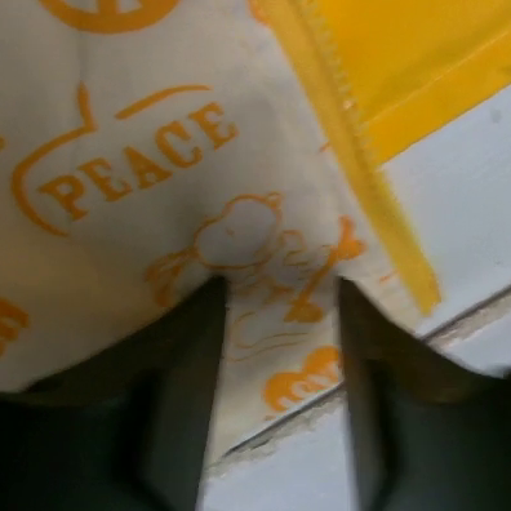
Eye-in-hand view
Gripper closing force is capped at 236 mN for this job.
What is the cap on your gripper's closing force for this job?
The closing force is capped at 236 mN.
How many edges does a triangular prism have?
A triangular prism has nine edges.
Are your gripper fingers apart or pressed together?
They are apart, with a gap between them.
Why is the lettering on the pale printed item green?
It's orange, not green.
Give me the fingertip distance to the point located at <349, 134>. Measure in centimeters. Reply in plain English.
The gap from the gripper tips to the point located at <349, 134> is around 5 centimetres.
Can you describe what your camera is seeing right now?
Two dark, blurry gripper fingers are in front of a pale fabric-like item with orange cartoon printing and a yellow edge, lying on a light tiled surface.
